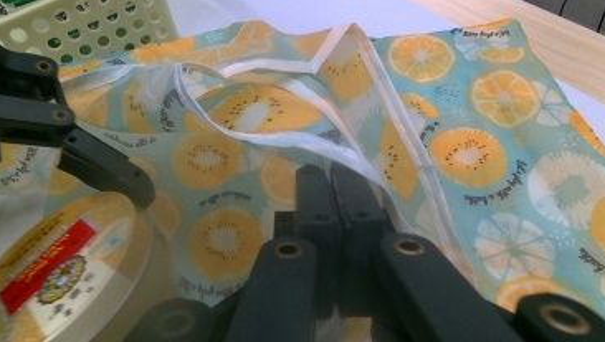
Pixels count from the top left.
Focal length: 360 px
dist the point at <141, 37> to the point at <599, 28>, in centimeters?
150.3 cm
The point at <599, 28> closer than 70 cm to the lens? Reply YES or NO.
NO
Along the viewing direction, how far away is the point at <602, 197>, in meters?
0.208 m
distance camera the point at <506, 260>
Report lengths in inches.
7.5 in
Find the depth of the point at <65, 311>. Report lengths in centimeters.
10.9 cm
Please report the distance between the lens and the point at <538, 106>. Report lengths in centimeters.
24.6 cm
